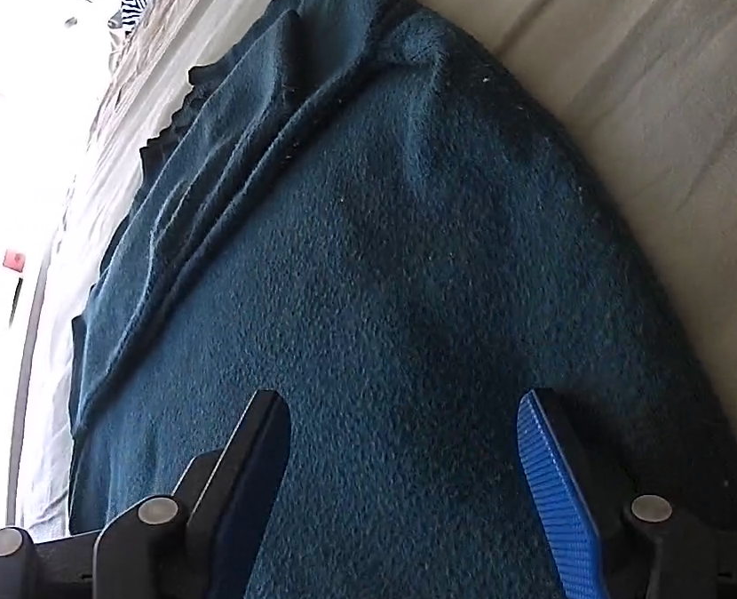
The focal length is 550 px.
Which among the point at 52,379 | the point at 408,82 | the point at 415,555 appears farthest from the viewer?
the point at 52,379

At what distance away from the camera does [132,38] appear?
1263 mm

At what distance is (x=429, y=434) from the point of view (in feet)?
0.519

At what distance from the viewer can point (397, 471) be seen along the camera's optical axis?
164 mm

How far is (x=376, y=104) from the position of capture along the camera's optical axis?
217 millimetres

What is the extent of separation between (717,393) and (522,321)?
2.26 inches

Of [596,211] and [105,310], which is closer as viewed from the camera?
[596,211]

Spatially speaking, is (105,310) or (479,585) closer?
(479,585)

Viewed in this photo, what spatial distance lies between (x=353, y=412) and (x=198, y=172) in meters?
0.207

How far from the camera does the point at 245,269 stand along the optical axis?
0.874 ft

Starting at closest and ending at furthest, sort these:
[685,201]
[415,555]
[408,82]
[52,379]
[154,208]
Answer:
[685,201] < [415,555] < [408,82] < [154,208] < [52,379]

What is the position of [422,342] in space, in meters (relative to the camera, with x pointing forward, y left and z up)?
(0.168, -0.017, -0.013)

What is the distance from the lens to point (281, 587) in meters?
0.190

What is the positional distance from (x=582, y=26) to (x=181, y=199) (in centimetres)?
26.1

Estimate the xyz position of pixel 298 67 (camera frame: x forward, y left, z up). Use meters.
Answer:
(0.273, 0.039, 0.124)

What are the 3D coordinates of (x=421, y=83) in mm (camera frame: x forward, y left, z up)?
(194, -19, 81)

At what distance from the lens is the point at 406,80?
0.670 ft

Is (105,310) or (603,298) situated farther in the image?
(105,310)

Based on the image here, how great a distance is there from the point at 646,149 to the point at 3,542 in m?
0.162

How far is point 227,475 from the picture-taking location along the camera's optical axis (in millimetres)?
90

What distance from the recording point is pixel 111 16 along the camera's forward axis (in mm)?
1694

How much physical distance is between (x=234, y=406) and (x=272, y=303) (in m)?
0.053

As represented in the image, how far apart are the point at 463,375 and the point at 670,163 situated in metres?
0.082
